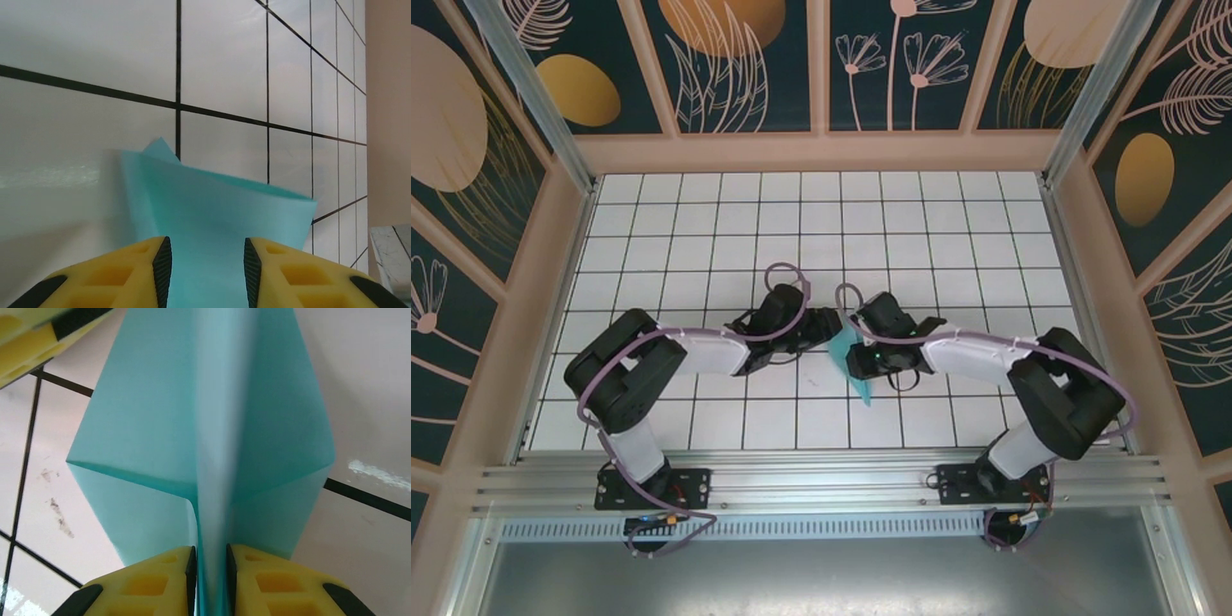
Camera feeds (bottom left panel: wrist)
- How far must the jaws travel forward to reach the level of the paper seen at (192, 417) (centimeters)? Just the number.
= 3.2
